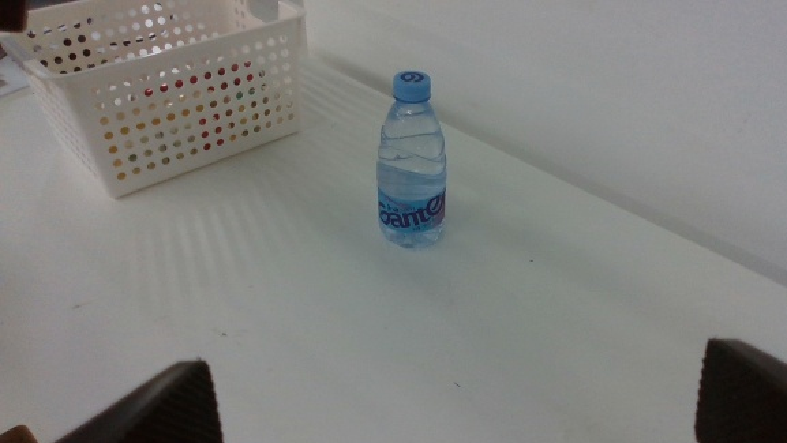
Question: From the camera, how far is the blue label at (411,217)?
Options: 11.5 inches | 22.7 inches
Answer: 22.7 inches

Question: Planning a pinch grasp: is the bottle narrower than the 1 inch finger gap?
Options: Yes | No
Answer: No

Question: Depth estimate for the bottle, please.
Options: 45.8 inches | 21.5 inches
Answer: 21.5 inches

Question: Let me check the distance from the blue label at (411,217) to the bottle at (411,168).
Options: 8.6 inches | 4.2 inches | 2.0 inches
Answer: 2.0 inches

